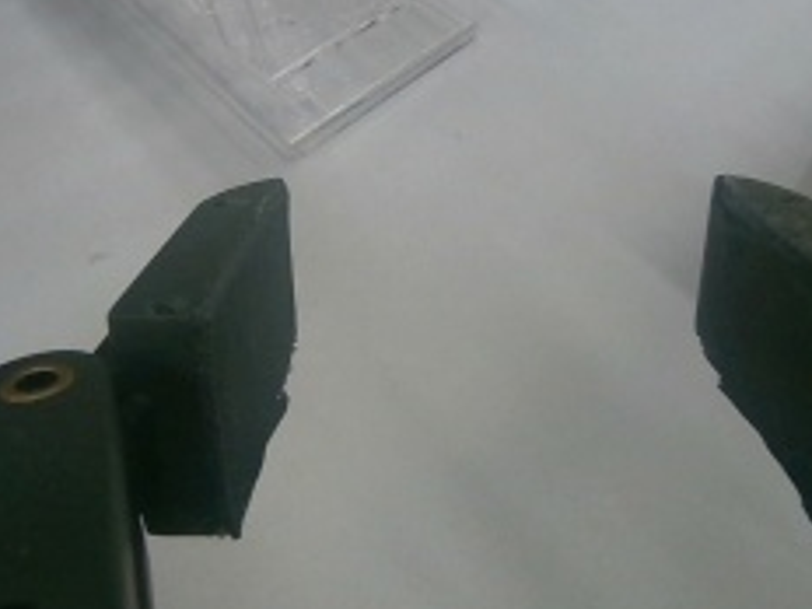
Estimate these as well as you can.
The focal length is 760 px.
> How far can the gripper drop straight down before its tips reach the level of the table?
8.2 centimetres
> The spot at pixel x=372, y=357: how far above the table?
0.0 centimetres
